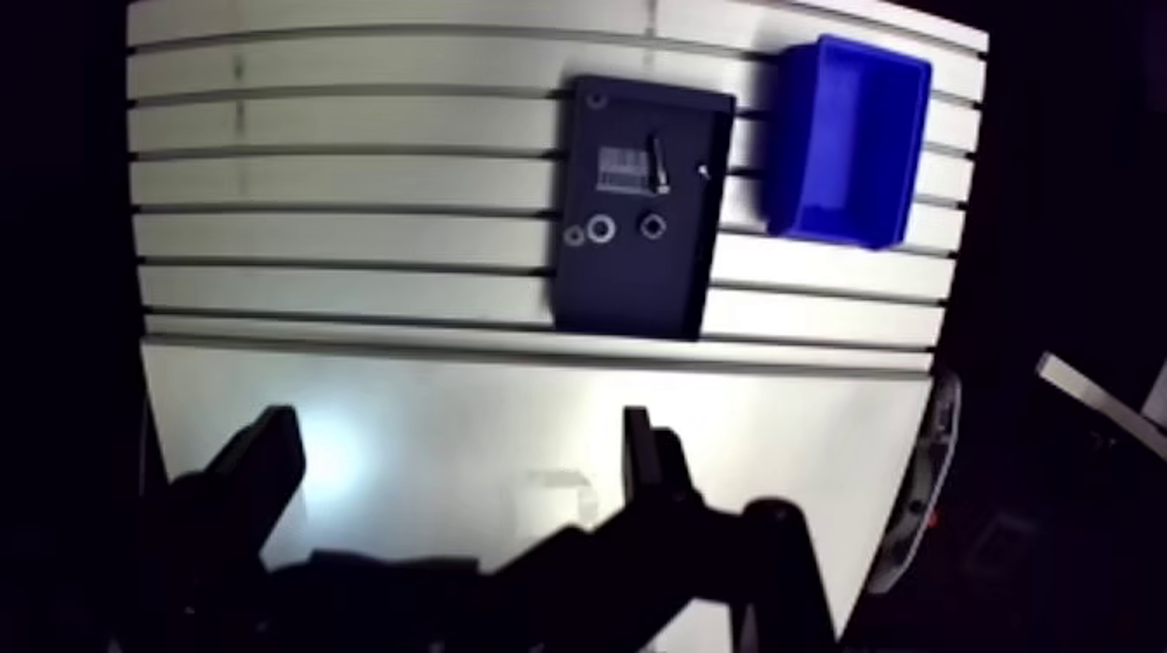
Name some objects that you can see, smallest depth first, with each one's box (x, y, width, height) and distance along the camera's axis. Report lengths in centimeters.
1. black tray: [552, 76, 183, 264], 52.6 cm
2. blue plastic bin: [762, 36, 169, 212], 53.1 cm
3. metal bolt: [585, 214, 31, 31], 54.4 cm
4. metal bolt: [639, 214, 28, 26], 54.5 cm

